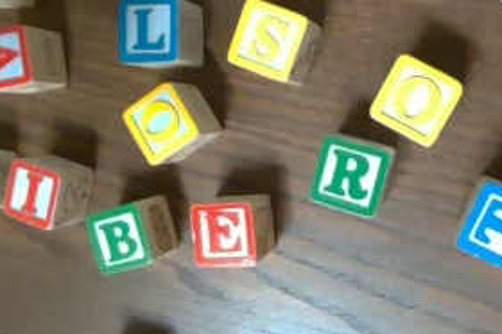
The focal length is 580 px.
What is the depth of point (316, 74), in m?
0.282
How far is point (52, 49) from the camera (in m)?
0.306
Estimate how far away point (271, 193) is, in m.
0.292
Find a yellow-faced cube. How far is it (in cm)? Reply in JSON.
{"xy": [169, 119], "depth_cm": 27.0}
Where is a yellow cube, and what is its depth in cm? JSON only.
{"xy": [420, 92], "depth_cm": 24.0}
